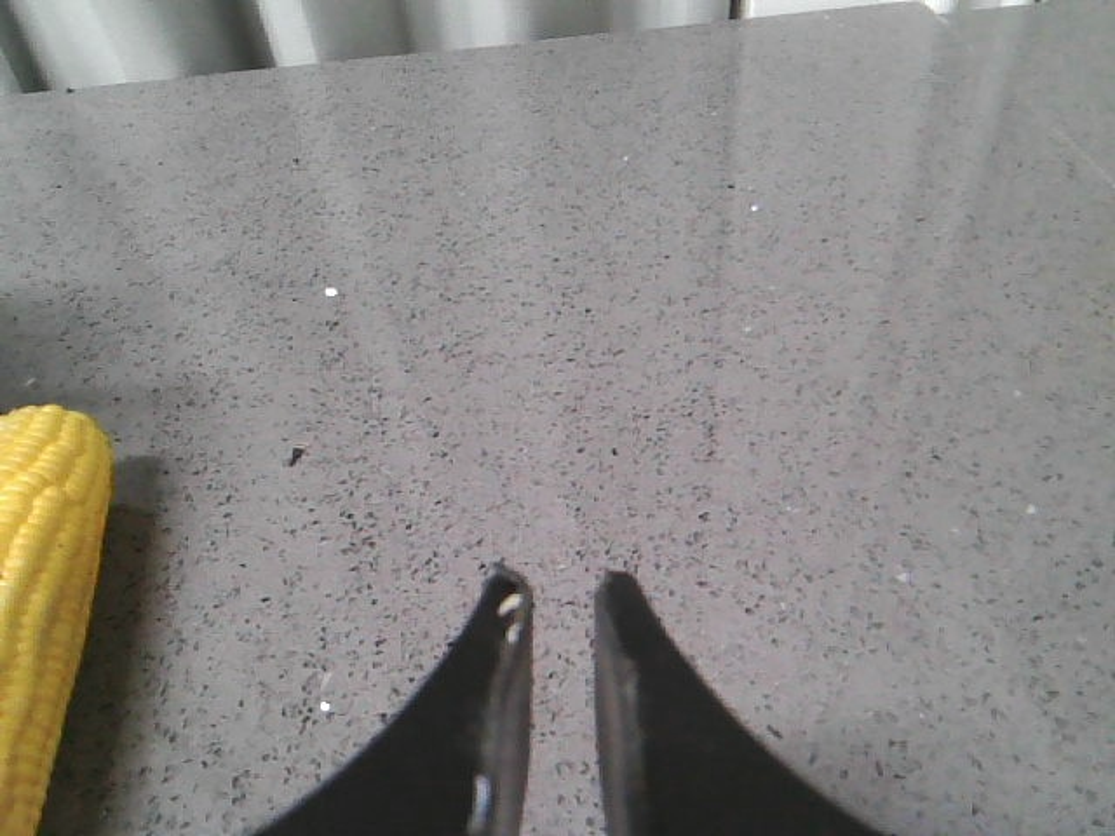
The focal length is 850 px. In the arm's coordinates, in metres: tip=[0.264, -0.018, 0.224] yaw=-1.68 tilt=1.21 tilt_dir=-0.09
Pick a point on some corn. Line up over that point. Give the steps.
Corn: pixel (44, 593)
Going straight down, the gripper lands: below the image
Gap right in the image ≈ -0.136 m
Gap up in the image ≈ 0.068 m
Image right, in the arm's axes = (cos(yaw), sin(yaw)) = (cos(-1.68), sin(-1.68)) = (-0.109, -0.994)
Image up, in the arm's axes = (-sin(yaw), cos(yaw)) = (0.994, -0.109)
Move = gap right × image right + gap up × image up = -0.136 × (-0.109, -0.994) + 0.068 × (0.994, -0.109) = (0.082, 0.128) m
New position = tip + move = (0.264, -0.018) + (0.082, 0.128) = (0.346, 0.110) m
Length of the move = √(0.082² + 0.128²) = 0.152 m
Lined up to begin with (within 0.02 m)? 0.152 ≥ 0.02, so no
